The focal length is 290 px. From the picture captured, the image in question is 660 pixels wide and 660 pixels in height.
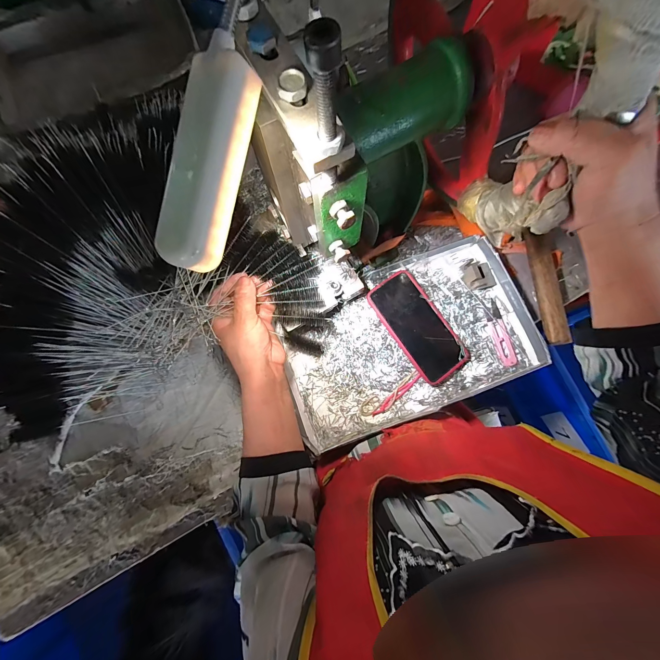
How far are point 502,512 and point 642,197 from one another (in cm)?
24.9

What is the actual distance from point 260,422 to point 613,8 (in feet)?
1.271

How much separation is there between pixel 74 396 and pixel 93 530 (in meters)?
0.183

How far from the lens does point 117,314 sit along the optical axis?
0.400m

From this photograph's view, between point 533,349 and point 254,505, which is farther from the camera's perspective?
point 533,349

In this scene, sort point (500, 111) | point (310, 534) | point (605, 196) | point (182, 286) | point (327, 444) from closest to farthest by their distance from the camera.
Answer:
point (605, 196) < point (500, 111) < point (310, 534) < point (182, 286) < point (327, 444)

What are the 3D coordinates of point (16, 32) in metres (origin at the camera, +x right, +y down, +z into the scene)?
(-0.581, -0.551, 0.540)

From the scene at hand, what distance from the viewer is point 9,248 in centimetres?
33.0

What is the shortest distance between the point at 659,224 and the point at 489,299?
22.8 cm

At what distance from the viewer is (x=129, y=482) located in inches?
15.58

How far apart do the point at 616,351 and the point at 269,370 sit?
0.347 meters

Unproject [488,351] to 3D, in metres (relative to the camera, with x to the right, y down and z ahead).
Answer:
(0.235, 0.032, 0.432)

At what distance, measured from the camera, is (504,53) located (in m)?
0.227

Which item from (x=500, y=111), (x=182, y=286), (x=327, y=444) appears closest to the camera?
(x=500, y=111)

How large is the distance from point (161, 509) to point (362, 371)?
12.88 inches

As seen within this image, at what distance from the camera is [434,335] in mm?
418

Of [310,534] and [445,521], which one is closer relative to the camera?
[445,521]

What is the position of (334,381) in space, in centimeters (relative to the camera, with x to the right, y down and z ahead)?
(0.7, 7.5, 42.2)

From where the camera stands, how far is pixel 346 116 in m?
0.219

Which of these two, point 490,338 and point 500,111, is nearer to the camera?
point 500,111

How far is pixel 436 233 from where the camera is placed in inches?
18.79

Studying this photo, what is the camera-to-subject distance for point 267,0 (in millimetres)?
587

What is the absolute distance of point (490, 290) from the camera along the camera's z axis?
454mm
